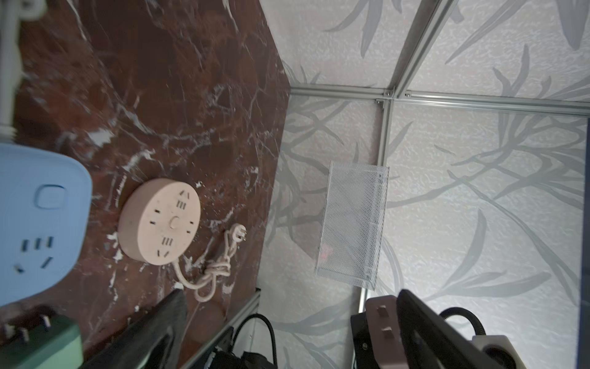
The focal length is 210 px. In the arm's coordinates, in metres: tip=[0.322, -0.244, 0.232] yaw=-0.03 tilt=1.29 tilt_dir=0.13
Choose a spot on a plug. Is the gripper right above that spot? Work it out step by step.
Plug: at (238, 229)
Where the gripper would land: (2, 232)
Error right in the picture ~ 0.288 m
Error up in the picture ~ -0.153 m
Picture right, in the arm's axes = (cos(yaw), sin(yaw)) = (cos(-0.03), sin(-0.03)) = (1.000, -0.030)
Picture up, in the arm's axes = (-sin(yaw), cos(yaw)) = (0.030, 1.000)
Move = error right * picture right + error up * picture up = 0.288 * (1.000, -0.030) + (-0.153) * (0.030, 1.000) = (0.283, -0.162) m
Target = tip + move = (0.322, -0.244) + (0.283, -0.162) = (0.605, -0.406) m
Distance to move = sqrt(0.283**2 + (-0.162)**2) = 0.326 m
Lined up (within 0.02 m)? 0.326 >= 0.02, so no
